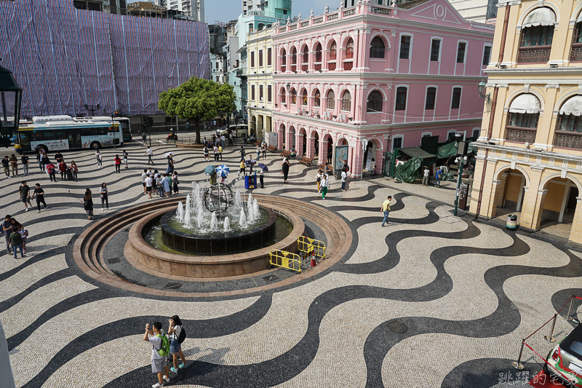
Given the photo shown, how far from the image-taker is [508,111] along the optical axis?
61.9 ft

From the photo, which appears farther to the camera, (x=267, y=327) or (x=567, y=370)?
(x=267, y=327)

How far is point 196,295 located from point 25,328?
490 cm

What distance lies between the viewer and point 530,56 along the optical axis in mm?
17812

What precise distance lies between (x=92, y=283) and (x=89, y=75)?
153 feet

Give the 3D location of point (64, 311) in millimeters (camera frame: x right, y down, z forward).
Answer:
(-7025, 3653, 11383)

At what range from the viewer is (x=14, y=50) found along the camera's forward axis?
45.5m

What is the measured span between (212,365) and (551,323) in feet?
33.5

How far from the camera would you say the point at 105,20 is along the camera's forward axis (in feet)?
164

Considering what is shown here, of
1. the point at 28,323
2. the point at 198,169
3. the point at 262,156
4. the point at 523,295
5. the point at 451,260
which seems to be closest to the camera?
the point at 28,323

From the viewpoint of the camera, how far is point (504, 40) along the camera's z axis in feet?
61.0

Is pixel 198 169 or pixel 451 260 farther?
pixel 198 169

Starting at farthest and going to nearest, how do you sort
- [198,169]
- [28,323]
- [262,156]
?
[262,156] → [198,169] → [28,323]

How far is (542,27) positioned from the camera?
17391 millimetres

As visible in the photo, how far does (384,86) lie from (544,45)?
12.3 meters

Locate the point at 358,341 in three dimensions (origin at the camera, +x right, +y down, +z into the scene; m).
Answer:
(1.88, 4.14, 10.28)

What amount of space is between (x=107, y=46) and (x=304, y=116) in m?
33.6

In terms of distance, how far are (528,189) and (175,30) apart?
5258cm

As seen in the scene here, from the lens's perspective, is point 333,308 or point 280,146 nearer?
point 333,308

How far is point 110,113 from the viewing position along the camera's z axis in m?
52.2

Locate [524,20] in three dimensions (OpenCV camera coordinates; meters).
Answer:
(11.30, -8.43, 17.80)

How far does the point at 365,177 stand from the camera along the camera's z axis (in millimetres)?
29766

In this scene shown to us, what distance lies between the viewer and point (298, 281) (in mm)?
13570
